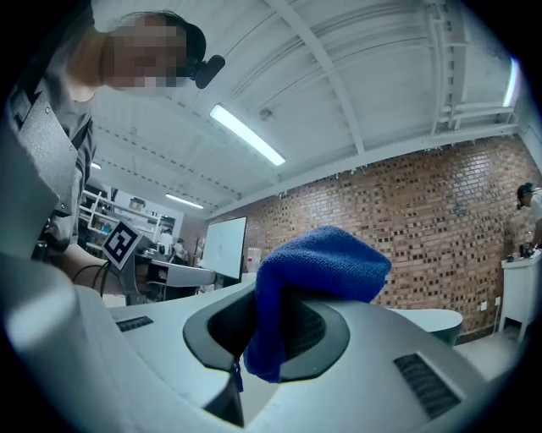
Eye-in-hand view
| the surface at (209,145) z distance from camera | 2463 mm |
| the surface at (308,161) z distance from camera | 2625 mm |
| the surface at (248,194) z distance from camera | 4176 mm |
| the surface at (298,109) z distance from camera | 1613 mm |
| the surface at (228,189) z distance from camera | 4154 mm |
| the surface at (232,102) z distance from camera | 1562 mm |
